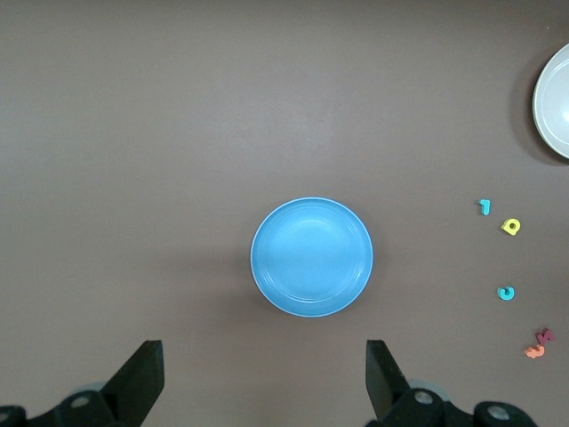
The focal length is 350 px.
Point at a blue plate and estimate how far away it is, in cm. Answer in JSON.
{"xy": [311, 249], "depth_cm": 57.2}
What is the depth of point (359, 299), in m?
0.591
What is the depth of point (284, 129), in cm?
56.0
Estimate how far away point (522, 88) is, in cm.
55.7
